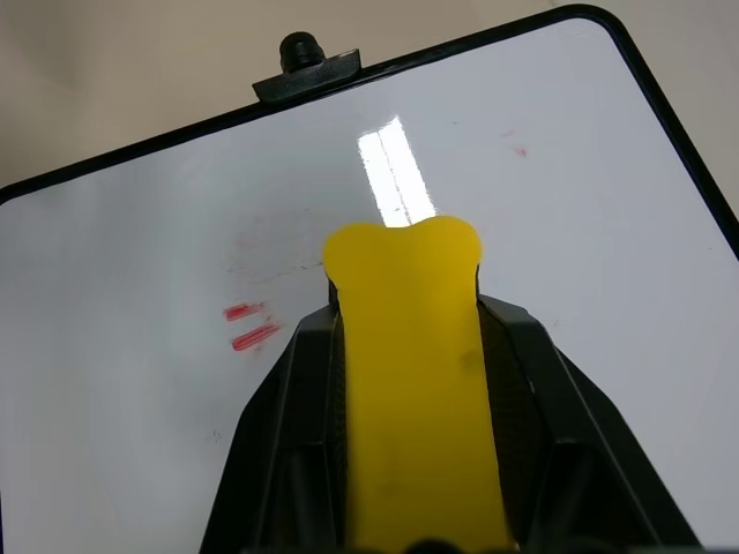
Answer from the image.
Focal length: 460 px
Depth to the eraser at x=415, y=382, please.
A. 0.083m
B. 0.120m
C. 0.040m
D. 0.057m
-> A
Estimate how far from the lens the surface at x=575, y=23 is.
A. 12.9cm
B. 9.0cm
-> A
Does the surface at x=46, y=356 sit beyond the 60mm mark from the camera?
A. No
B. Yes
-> B
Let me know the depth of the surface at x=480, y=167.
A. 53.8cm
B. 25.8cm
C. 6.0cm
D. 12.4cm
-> D
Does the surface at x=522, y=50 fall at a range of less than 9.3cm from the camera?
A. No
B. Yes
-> A
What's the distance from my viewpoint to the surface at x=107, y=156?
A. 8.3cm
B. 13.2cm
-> B
